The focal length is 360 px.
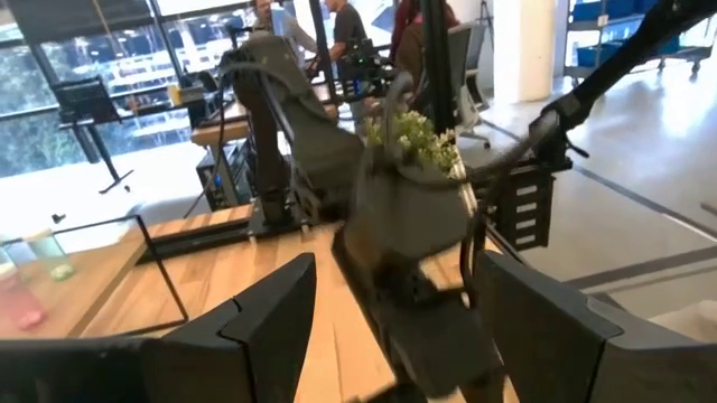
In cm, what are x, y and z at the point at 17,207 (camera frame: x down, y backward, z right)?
(2.5, -343.9, -330.4)

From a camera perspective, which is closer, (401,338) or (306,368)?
(401,338)

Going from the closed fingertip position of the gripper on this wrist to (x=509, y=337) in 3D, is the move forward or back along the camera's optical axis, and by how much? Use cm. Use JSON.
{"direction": "back", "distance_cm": 2.3}

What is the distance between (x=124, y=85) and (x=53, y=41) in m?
0.678

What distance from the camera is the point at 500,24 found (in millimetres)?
4217

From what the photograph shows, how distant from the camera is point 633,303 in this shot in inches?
60.34

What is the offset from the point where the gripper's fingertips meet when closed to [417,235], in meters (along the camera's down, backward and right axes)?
(-0.002, -0.097, 0.021)

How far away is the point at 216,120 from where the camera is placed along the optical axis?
205.3 cm

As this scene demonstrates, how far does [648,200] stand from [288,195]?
241.5 cm

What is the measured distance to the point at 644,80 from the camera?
480.7 centimetres

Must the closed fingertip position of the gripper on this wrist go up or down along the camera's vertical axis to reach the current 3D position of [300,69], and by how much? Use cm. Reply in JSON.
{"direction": "up", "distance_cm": 15.8}

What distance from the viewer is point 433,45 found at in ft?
2.115

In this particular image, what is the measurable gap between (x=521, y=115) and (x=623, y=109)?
1.068 meters

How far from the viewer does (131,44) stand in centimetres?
351.8

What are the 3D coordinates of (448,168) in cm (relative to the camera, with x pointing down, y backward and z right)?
(-6.0, -59.3, 14.1)

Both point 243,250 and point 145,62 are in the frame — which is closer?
point 243,250

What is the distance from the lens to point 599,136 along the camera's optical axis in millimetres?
3311

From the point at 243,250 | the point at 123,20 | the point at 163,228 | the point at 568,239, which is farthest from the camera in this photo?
the point at 123,20

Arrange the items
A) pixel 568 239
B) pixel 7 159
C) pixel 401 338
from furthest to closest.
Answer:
pixel 7 159 → pixel 568 239 → pixel 401 338

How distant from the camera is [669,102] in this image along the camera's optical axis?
381.8 cm

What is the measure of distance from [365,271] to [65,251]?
40.0 centimetres

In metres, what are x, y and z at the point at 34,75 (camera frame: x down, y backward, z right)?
(-1.267, -3.512, -3.208)

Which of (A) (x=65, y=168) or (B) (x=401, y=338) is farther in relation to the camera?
(A) (x=65, y=168)

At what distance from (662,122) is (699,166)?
3.591ft

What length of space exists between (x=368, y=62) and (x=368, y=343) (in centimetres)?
186.6

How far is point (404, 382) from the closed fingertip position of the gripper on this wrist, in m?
0.179

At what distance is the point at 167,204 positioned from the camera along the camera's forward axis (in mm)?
3280
